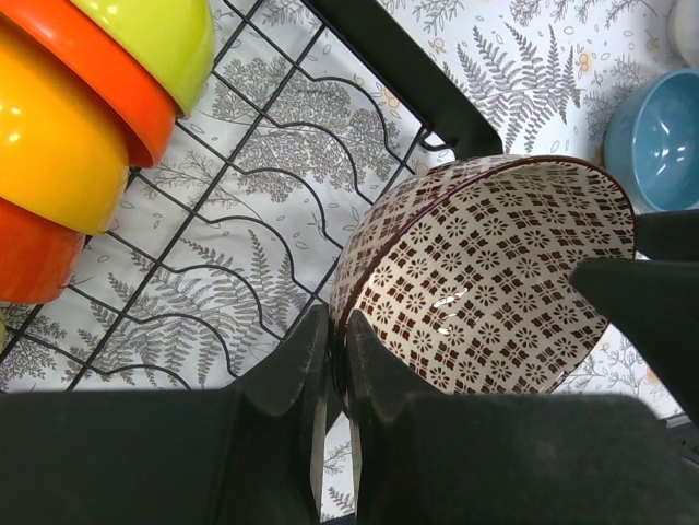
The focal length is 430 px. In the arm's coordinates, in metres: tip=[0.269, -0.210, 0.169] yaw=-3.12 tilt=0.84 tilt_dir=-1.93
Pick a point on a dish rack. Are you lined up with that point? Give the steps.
Dish rack: at (448, 117)
Spot straight below the gripper: (254, 269)
Offset right in the picture ≈ 0.114 m
Offset up in the picture ≈ 0.099 m
Picture right, in the arm's axes = (cos(yaw), sin(yaw)) = (cos(-3.12), sin(-3.12)) = (-1.000, -0.022)
Picture up, in the arm's axes = (-sin(yaw), cos(yaw)) = (0.022, -1.000)
Move = offset right · picture right + offset up · picture up = 0.114 · (-1.000, -0.022) + 0.099 · (0.022, -1.000) = (-0.112, -0.102) m
Goal = tip + move = (0.269, -0.210) + (-0.112, -0.102) = (0.157, -0.312) m
Length of the move = √((-0.112)² + (-0.102)²) = 0.151 m
Lined up (within 0.02 m)? 0.151 ≥ 0.02, so no
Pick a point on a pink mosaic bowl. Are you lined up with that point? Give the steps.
Pink mosaic bowl: at (460, 261)
Spot straight below the gripper: (254, 269)
Offset right in the picture ≈ 0.060 m
Offset up in the picture ≈ 0.017 m
Picture right, in the arm's axes = (cos(yaw), sin(yaw)) = (cos(-3.12), sin(-3.12)) = (-1.000, -0.022)
Picture up, in the arm's axes = (-sin(yaw), cos(yaw)) = (0.022, -1.000)
Move = offset right · picture right + offset up · picture up = 0.060 · (-1.000, -0.022) + 0.017 · (0.022, -1.000) = (-0.060, -0.018) m
Goal = tip + move = (0.269, -0.210) + (-0.060, -0.018) = (0.209, -0.228) m
Length of the move = √((-0.060)² + (-0.018)²) = 0.063 m
Lined up (within 0.02 m)? 0.063 ≥ 0.02, so no
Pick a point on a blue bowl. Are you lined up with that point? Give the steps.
Blue bowl: at (651, 142)
Spot straight below the gripper: (254, 269)
Offset right in the picture ≈ 0.349 m
Offset up in the picture ≈ 0.103 m
Picture right, in the arm's axes = (cos(yaw), sin(yaw)) = (cos(-3.12), sin(-3.12)) = (-1.000, -0.022)
Picture up, in the arm's axes = (-sin(yaw), cos(yaw)) = (0.022, -1.000)
Move = offset right · picture right + offset up · picture up = 0.349 · (-1.000, -0.022) + 0.103 · (0.022, -1.000) = (-0.347, -0.111) m
Goal = tip + move = (0.269, -0.210) + (-0.347, -0.111) = (-0.078, -0.321) m
Length of the move = √((-0.347)² + (-0.111)²) = 0.364 m
Lined up (within 0.02 m)? 0.364 ≥ 0.02, so no
